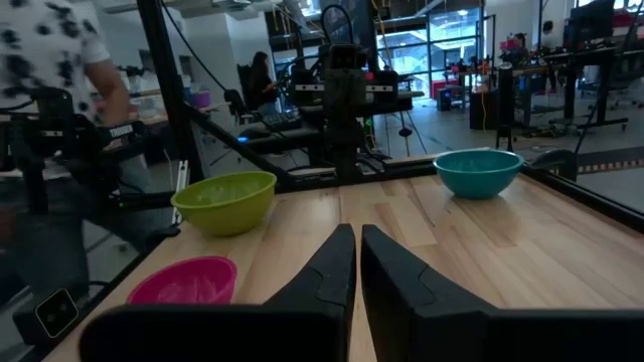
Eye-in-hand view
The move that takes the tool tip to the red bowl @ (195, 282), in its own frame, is 17.3 centimeters left, 20.6 centimeters down and 24.4 centimeters forward.
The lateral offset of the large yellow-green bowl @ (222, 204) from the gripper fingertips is 17.3 centimeters left.
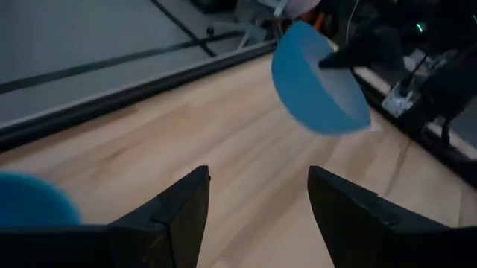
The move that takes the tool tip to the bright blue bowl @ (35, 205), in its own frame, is 19.0 centimeters left, 7.3 centimeters down and 7.9 centimeters forward.
